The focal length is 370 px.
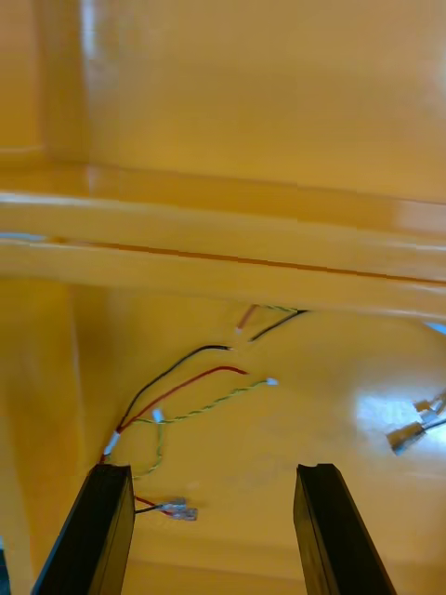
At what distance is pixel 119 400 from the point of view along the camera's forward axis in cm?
23.3

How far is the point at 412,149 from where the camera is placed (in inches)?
6.54

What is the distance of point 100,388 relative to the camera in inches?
9.05

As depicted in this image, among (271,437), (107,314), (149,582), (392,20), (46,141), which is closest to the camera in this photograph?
(392,20)

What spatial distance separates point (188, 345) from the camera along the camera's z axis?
21.4 cm

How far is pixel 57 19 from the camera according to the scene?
156 mm

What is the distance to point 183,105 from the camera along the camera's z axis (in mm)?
166

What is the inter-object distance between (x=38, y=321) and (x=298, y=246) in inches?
5.11

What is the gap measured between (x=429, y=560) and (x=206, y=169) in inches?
12.80

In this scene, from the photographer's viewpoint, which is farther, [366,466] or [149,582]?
[149,582]

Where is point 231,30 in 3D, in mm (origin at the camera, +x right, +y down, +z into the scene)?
(7, -112, 153)

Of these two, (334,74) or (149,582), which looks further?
(149,582)

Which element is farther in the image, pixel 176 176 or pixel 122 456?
pixel 122 456

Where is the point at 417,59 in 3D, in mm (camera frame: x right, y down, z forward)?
(85, -100, 152)

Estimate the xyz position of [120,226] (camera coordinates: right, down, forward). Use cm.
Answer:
(-3.3, -2.4, 12.6)

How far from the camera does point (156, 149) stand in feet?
0.570

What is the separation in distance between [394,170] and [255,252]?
9.4 cm

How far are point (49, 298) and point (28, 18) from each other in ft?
0.406

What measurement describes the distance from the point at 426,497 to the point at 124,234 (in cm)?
26.9

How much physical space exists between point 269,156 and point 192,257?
76 millimetres

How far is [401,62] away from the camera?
0.153 metres

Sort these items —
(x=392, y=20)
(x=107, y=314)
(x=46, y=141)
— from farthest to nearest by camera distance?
(x=107, y=314)
(x=46, y=141)
(x=392, y=20)

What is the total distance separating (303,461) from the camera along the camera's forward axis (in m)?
0.243
